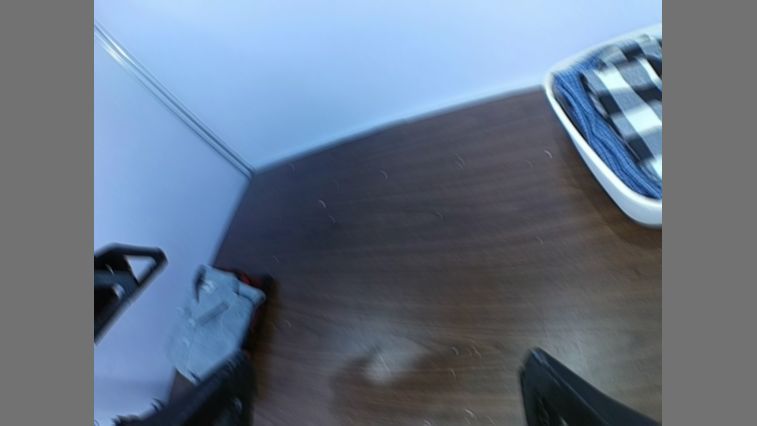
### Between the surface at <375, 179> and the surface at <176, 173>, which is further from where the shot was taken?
The surface at <176, 173>.

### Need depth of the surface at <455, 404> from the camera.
Around 29.0 cm.

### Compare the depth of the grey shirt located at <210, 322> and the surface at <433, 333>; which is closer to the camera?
The surface at <433, 333>.

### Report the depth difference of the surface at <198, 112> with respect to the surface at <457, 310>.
Around 39.3 cm.

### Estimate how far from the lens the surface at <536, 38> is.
Around 42.8 cm.

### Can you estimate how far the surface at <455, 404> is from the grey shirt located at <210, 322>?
Around 42.9 cm.

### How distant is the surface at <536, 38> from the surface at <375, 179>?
Around 38.2 cm.

